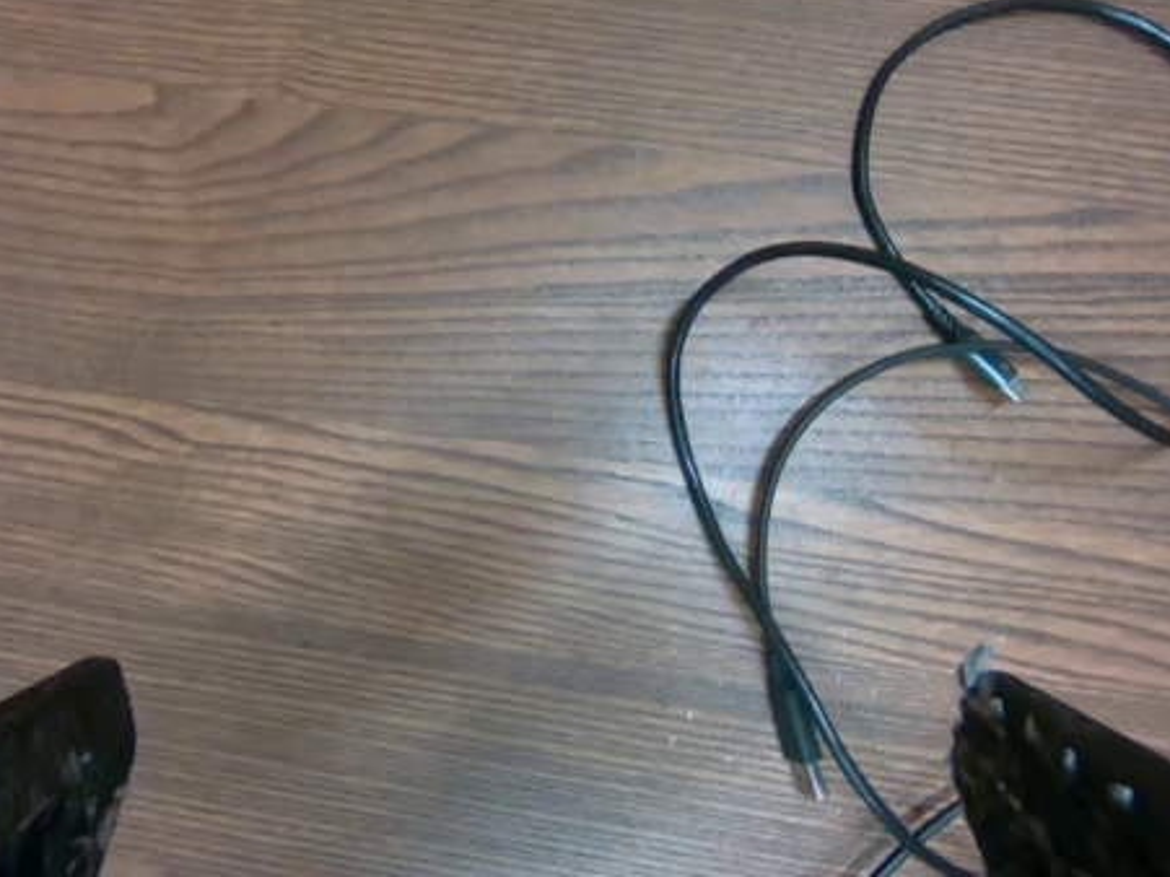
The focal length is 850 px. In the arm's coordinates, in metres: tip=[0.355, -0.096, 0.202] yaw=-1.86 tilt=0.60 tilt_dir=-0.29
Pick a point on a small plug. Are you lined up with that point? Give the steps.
Small plug: pixel (797, 738)
Where the gripper would land, going straight down: (551, 590)
Gap right in the picture ≈ 0.086 m
Gap up in the picture ≈ -0.050 m
Picture right, in the arm's axes = (cos(yaw), sin(yaw)) = (cos(-1.86), sin(-1.86)) = (-0.285, -0.958)
Picture up, in the arm's axes = (-sin(yaw), cos(yaw)) = (0.958, -0.285)
Move = gap right × picture right + gap up × picture up = 0.086 × (-0.285, -0.958) + (-0.050) × (0.958, -0.285) = (-0.072, -0.068) m
Target = tip + move = (0.355, -0.096) + (-0.072, -0.068) = (0.283, -0.164) m
Distance to move = √((-0.072)² + (-0.068)²) = 0.099 m
Lined up (within 0.02 m)? 0.099 ≥ 0.02, so no
